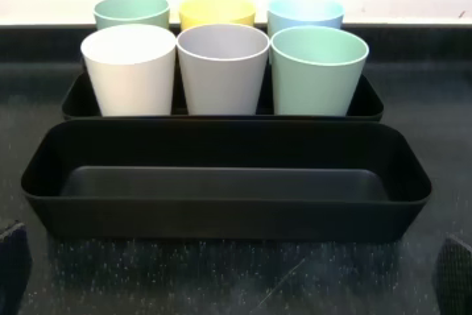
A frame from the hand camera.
1. Could you estimate how far the black tray at (179, 178) is from the camera?
Roughly 34.0 cm.
2. What distance separates the yellow cup at (206, 9) from the camera?
44.5 cm, roughly.
3. Tell me the actual length of the black tray at (179, 178).
It's about 27.1 cm long.
